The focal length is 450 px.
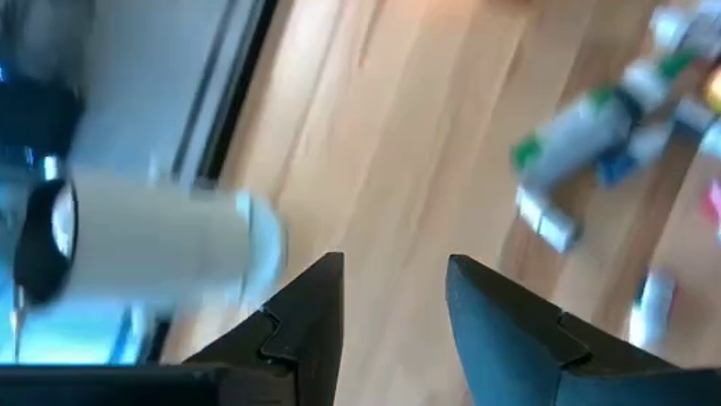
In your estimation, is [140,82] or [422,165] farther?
[140,82]

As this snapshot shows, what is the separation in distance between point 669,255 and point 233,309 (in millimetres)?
386

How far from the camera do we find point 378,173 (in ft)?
1.299

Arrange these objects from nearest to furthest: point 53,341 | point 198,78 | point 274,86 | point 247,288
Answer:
point 247,288, point 274,86, point 198,78, point 53,341

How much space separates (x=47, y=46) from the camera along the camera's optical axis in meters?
2.933

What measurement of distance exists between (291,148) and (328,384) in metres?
0.387

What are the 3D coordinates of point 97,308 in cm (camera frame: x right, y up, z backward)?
(-18.5, -7.4, -31.3)

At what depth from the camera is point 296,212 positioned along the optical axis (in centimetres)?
44.3

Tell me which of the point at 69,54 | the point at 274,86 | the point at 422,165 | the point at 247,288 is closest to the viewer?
the point at 422,165

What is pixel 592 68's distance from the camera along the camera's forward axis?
12.16 inches

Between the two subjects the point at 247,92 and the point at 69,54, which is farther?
the point at 69,54

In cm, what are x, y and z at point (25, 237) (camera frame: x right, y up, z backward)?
(-25.9, -2.7, -34.3)

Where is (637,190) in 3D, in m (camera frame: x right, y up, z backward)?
(0.178, 0.008, -0.285)

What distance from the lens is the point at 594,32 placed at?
31.1cm

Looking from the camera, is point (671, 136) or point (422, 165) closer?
point (671, 136)

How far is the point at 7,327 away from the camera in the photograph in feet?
8.760

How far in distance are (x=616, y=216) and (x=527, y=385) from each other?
0.264 m

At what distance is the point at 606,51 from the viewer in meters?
0.305

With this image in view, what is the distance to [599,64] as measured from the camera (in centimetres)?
30.6

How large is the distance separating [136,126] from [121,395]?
2667 mm

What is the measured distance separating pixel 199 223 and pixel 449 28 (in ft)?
0.867

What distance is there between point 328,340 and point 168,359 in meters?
0.512

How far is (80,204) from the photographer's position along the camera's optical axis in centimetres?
29.0
